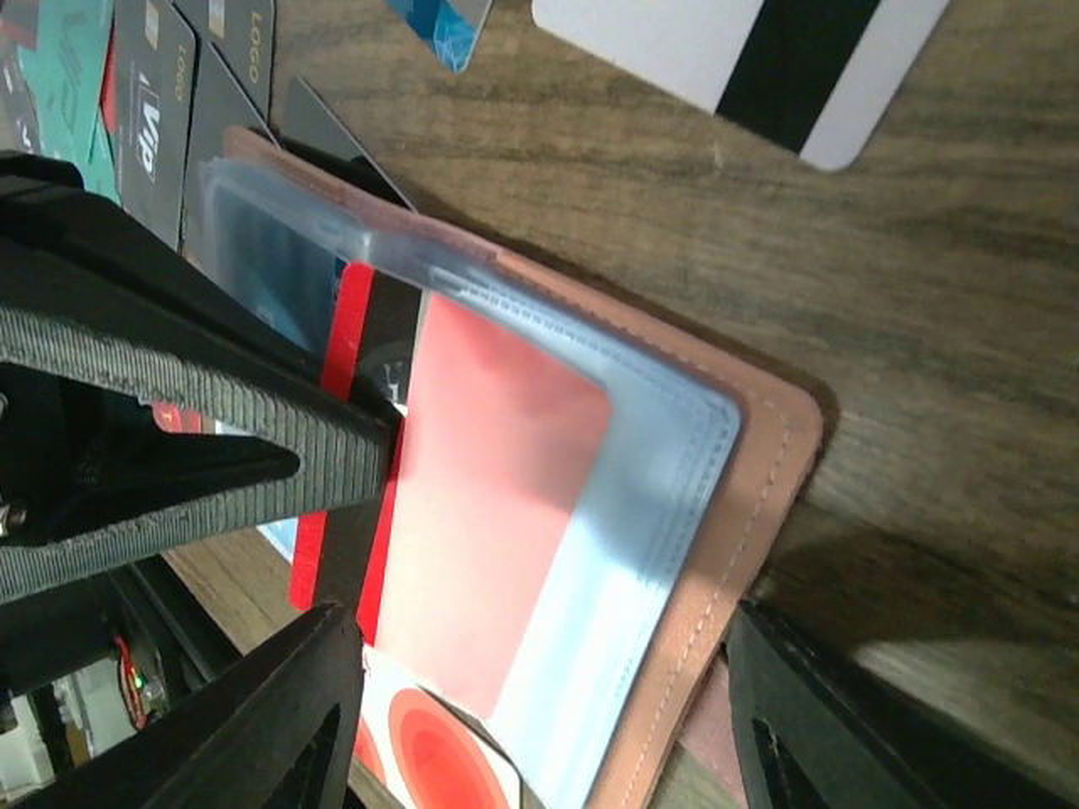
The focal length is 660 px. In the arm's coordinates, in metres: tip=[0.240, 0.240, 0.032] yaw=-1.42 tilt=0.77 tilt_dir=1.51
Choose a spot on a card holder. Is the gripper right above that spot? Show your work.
Card holder: at (692, 403)
Going straight down, the gripper lands at: (610, 599)
Offset right in the picture ≈ 0.012 m
Offset up in the picture ≈ 0.035 m
Picture right, in the arm's axes = (cos(yaw), sin(yaw)) = (cos(-1.42), sin(-1.42)) = (0.150, -0.989)
Picture up, in the arm's axes = (-sin(yaw), cos(yaw)) = (0.989, 0.150)
Move = offset right × picture right + offset up × picture up = 0.012 × (0.150, -0.989) + 0.035 × (0.989, 0.150) = (0.036, -0.007) m
New position = tip + move = (0.240, 0.240) + (0.036, -0.007) = (0.276, 0.233) m
Distance to move = √(0.036² + (-0.007)²) = 0.037 m
Lined up (within 0.02 m)? 0.037 ≥ 0.02, so no
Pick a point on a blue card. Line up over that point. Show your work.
Blue card: at (450, 26)
Going straight down, the gripper lands at: (610, 599)
Offset right in the picture ≈ -0.039 m
Offset up in the picture ≈ 0.089 m
Picture right, in the arm's axes = (cos(yaw), sin(yaw)) = (cos(-1.42), sin(-1.42)) = (0.150, -0.989)
Picture up, in the arm's axes = (-sin(yaw), cos(yaw)) = (0.989, 0.150)
Move = offset right × picture right + offset up × picture up = -0.039 × (0.150, -0.989) + 0.089 × (0.989, 0.150) = (0.082, 0.052) m
New position = tip + move = (0.240, 0.240) + (0.082, 0.052) = (0.322, 0.292) m
Distance to move = √(0.082² + 0.052²) = 0.097 m
Lined up before the move (within 0.02 m)? 0.097 ≥ 0.02, so no
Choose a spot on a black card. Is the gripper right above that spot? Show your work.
Black card: at (238, 26)
Going straight down, the gripper lands at: (610, 599)
Offset right in the picture ≈ -0.117 m
Offset up in the picture ≈ 0.102 m
Picture right, in the arm's axes = (cos(yaw), sin(yaw)) = (cos(-1.42), sin(-1.42)) = (0.150, -0.989)
Picture up, in the arm's axes = (-sin(yaw), cos(yaw)) = (0.989, 0.150)
Move = offset right × picture right + offset up × picture up = -0.117 × (0.150, -0.989) + 0.102 × (0.989, 0.150) = (0.083, 0.131) m
New position = tip + move = (0.240, 0.240) + (0.083, 0.131) = (0.323, 0.371) m
Distance to move = √(0.083² + 0.131²) = 0.155 m
Lined up (within 0.02 m)? 0.155 ≥ 0.02, so no
